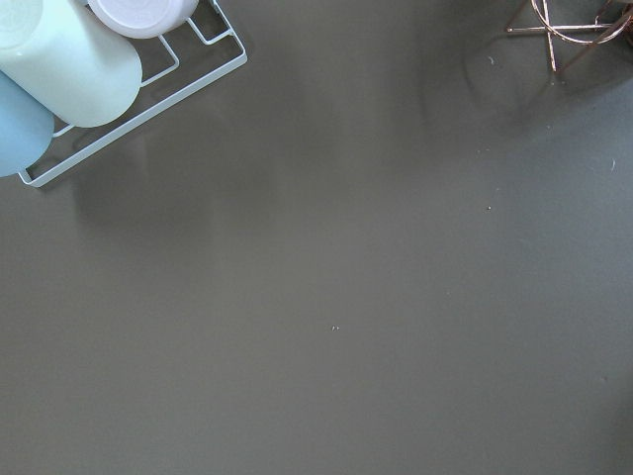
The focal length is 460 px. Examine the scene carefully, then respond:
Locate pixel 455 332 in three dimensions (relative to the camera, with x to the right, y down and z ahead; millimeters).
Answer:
(121, 80, 401)

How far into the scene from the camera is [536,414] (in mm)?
396

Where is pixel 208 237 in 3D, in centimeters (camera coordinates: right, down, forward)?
(-9.6, -0.3, 40.7)

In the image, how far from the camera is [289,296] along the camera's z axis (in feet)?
1.323

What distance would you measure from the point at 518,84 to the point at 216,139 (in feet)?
0.917

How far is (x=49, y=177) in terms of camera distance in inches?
16.06

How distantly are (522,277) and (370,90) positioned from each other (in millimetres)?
215

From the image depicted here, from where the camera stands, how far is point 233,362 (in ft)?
1.308

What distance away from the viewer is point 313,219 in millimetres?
409

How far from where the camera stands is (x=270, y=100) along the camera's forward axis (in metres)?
0.417

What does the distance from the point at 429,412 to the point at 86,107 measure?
0.357 m

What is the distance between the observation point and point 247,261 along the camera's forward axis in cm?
40.6

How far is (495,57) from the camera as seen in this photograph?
42.1 cm

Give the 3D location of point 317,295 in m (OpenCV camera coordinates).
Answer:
(0.001, 0.048, 0.403)

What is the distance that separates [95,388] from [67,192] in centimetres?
17.4

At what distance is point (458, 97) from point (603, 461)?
34.2cm

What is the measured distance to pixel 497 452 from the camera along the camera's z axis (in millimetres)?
394

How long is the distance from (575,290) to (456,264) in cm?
10.7
